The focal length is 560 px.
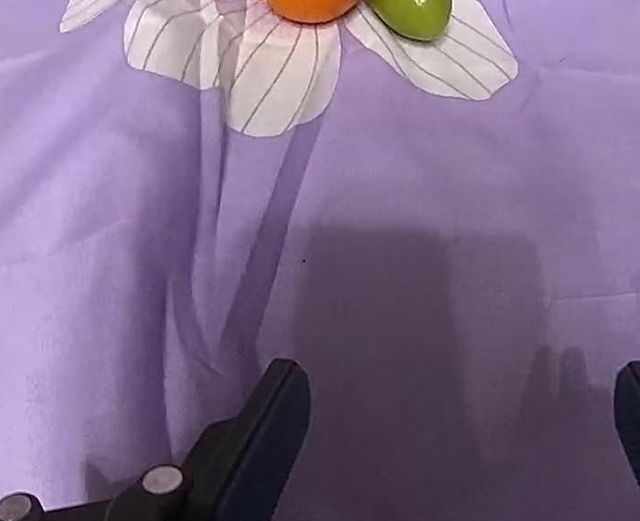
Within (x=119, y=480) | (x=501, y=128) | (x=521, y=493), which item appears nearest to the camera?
(x=119, y=480)

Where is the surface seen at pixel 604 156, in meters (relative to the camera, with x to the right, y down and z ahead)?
(0.108, -0.040, 0.190)

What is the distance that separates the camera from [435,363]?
14.9 cm

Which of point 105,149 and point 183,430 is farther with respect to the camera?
point 105,149

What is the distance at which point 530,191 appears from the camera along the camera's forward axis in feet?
0.590

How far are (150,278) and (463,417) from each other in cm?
8.7

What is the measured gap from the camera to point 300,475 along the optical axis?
132 mm

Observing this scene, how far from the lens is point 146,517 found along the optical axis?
0.073 metres

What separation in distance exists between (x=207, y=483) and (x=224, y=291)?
0.076m

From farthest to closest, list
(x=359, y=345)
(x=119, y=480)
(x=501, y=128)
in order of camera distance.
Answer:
(x=501, y=128)
(x=359, y=345)
(x=119, y=480)

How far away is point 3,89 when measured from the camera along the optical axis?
19.3 centimetres

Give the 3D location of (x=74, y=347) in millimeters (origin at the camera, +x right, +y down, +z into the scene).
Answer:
(-57, 20, 118)

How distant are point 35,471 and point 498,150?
176 millimetres

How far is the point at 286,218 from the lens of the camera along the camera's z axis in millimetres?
170

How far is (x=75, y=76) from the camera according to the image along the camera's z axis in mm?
174

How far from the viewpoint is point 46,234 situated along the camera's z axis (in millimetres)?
135

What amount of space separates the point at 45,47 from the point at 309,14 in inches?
4.47

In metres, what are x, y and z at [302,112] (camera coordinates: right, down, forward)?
(-0.007, -0.051, 0.192)

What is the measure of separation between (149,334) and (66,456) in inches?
1.37

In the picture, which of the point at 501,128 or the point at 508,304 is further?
the point at 501,128

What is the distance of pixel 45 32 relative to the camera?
0.206 metres

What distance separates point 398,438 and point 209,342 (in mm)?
54

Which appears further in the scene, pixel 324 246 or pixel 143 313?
pixel 324 246
